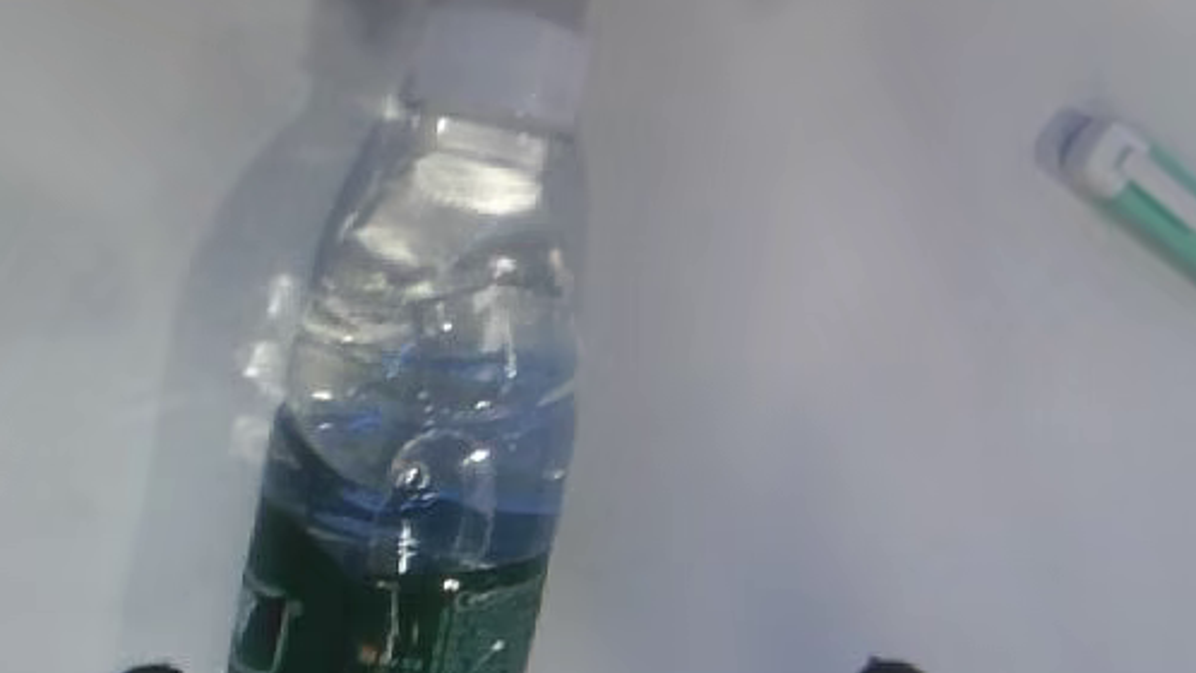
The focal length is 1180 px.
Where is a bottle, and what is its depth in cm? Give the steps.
Pixel: (419, 453)
Edge pixels: (270, 452), (561, 507)
Span in pixels = sqrt((561 - 270)^2 + (507 - 452)^2) = 296 px
Real span: about 5.7 cm
Distance = focal length * real span / span in pixels = 1180 * 5.7 / 296 = 22.7 cm
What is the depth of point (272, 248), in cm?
25.0
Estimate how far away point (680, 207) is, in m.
0.263
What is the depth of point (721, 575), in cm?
28.6
